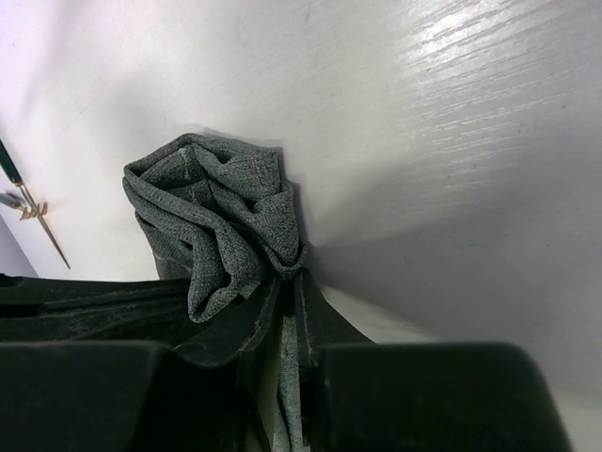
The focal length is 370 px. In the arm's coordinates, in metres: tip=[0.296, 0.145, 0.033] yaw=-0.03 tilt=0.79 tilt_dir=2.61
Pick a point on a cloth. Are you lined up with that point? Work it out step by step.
Cloth: pixel (210, 198)
Going straight down, the gripper lands at: (298, 271)
Error right in the image ≈ -0.027 m
Error up in the image ≈ 0.031 m
Image right, in the arm's axes = (cos(yaw), sin(yaw)) = (cos(-0.03), sin(-0.03)) = (1.000, -0.030)
Image up, in the arm's axes = (-sin(yaw), cos(yaw)) = (0.030, 1.000)
Move = error right × image right + error up × image up = -0.027 × (1.000, -0.030) + 0.031 × (0.030, 1.000) = (-0.026, 0.032) m
New position = tip + move = (0.296, 0.145) + (-0.026, 0.032) = (0.270, 0.177) m
Distance to move = √((-0.026)² + 0.032²) = 0.041 m
Lined up (within 0.02 m)? 0.041 ≥ 0.02, so no
